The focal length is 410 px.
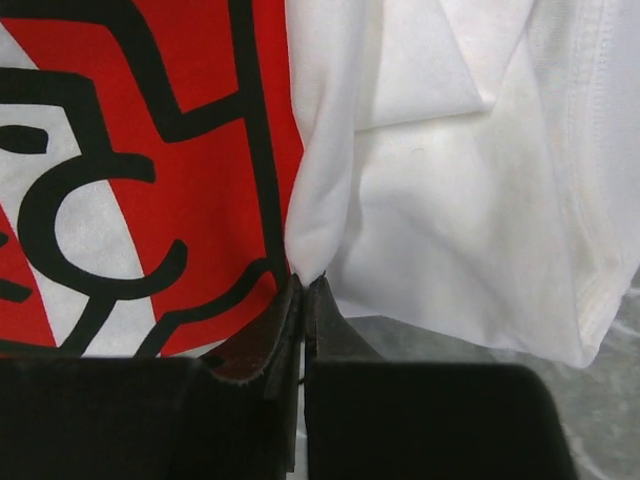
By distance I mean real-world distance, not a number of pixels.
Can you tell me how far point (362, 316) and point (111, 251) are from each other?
0.09 m

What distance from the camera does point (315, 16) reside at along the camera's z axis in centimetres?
9.7

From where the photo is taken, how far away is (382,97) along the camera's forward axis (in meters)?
0.12

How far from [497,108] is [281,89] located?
63 millimetres

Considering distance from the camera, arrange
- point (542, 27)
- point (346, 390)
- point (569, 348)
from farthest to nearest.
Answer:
point (569, 348)
point (542, 27)
point (346, 390)

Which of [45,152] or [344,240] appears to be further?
[344,240]

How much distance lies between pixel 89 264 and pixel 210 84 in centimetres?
7.0

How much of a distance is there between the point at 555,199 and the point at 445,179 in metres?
0.03

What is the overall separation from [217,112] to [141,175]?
1.15 inches

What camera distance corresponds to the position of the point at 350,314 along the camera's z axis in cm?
15.7

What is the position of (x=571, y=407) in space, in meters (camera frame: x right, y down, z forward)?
(0.106, 0.070, 0.173)

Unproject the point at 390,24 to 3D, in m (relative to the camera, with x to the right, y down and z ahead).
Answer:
(0.018, -0.056, 0.106)

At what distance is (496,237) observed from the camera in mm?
134

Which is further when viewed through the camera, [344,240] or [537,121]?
[344,240]

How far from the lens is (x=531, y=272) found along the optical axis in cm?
13.5

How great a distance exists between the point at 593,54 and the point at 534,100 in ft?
0.06

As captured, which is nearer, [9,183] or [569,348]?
[9,183]

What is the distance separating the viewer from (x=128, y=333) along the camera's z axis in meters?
0.15

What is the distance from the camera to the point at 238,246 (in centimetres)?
13.9

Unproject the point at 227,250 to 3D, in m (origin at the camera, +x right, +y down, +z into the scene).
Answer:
(-0.031, 0.003, 0.139)

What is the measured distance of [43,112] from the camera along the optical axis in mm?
109

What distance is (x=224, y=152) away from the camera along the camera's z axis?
0.12m

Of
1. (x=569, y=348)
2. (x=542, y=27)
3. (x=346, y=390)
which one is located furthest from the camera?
(x=569, y=348)
